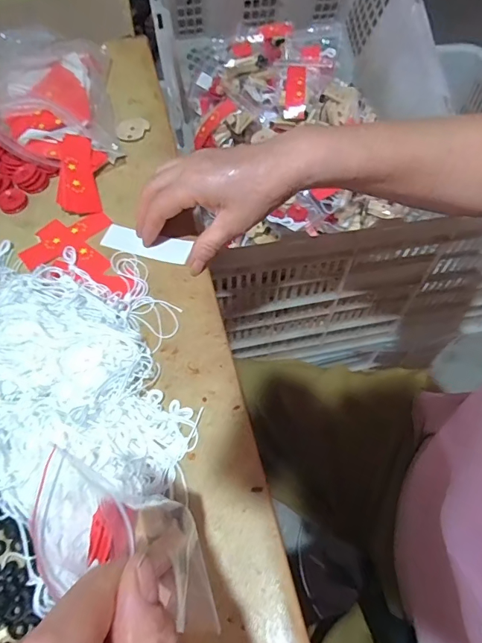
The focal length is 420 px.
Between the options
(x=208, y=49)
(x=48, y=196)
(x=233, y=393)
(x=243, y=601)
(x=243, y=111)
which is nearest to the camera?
(x=243, y=601)

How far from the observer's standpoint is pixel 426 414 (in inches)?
16.80

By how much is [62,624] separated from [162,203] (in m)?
0.299

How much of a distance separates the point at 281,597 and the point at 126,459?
5.12 inches

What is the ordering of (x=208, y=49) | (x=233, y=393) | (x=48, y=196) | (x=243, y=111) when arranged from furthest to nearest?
1. (x=208, y=49)
2. (x=243, y=111)
3. (x=48, y=196)
4. (x=233, y=393)

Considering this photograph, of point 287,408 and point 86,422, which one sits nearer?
point 86,422

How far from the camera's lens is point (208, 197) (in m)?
0.335

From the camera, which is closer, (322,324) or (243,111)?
(243,111)

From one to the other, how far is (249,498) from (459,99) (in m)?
0.825

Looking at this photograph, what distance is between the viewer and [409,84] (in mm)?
606

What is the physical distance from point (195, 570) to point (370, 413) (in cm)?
27.8

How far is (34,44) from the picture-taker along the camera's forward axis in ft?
1.722

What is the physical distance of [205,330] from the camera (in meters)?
0.345

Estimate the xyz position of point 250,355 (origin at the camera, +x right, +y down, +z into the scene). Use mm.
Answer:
(17, 60, 735)

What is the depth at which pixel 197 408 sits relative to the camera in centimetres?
31.2

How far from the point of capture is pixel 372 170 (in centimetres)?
33.8

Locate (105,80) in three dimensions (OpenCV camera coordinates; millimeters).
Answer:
(-168, -298, 520)

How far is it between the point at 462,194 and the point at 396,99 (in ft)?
1.200

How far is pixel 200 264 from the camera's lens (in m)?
0.367

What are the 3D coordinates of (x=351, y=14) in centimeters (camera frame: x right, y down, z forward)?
(18.2, -50.6, 70.4)

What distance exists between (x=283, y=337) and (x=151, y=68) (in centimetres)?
43.3

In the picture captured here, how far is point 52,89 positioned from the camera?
0.493 m

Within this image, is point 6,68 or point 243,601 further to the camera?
point 6,68
